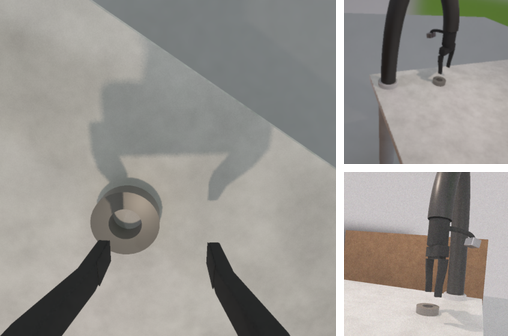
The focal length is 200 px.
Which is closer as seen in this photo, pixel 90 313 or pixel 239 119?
pixel 239 119

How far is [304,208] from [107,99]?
0.23 meters

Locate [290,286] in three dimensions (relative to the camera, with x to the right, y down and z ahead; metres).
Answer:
(0.147, 0.141, 0.242)

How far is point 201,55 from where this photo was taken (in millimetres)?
849

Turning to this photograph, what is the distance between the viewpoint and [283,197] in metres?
0.21

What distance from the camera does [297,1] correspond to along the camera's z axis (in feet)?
2.66

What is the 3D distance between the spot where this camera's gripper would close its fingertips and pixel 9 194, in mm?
165

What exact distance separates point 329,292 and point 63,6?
16.02 inches

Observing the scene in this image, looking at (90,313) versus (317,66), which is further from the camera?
(317,66)

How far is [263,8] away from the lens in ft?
2.67

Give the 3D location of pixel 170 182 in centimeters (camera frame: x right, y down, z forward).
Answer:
(0.2, 1.4, 20.6)

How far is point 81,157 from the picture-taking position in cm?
19.7

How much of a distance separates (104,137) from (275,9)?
39.44 inches

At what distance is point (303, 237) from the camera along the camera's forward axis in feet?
0.74

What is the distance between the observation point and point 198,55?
84.9cm

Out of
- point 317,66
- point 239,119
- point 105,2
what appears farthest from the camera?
point 317,66

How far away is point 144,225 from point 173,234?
0.133 feet

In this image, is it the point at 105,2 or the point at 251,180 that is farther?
the point at 105,2

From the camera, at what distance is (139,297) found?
9.45 inches

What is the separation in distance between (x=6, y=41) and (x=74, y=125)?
3.34 inches

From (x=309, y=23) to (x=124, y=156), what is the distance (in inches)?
41.86

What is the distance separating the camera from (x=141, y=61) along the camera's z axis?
0.18 m

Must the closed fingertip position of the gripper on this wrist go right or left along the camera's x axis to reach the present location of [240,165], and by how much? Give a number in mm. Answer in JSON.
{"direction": "right", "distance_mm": 80}

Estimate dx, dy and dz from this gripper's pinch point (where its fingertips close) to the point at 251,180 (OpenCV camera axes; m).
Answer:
(0.093, -0.052, 0.052)

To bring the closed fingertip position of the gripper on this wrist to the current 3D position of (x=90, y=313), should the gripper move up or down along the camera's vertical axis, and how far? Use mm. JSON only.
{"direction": "down", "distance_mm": 111}

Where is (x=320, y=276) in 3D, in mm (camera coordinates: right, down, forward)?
(181, 128, 240)

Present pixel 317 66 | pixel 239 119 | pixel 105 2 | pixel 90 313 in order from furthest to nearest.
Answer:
pixel 317 66 > pixel 105 2 > pixel 90 313 > pixel 239 119
